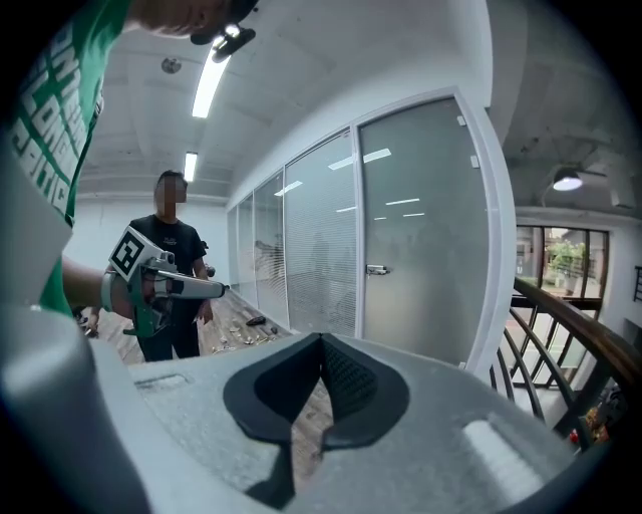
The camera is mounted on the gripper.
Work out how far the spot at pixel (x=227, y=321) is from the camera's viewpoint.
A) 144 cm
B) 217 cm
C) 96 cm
B

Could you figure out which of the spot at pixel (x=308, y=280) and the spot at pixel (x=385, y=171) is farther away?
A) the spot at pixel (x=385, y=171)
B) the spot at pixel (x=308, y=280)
B

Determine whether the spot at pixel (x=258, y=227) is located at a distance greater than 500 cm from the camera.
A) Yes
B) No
B

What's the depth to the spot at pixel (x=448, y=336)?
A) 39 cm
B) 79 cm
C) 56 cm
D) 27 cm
B

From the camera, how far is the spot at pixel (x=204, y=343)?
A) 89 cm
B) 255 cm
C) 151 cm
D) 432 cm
C

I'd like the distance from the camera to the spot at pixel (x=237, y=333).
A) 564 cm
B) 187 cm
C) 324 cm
B

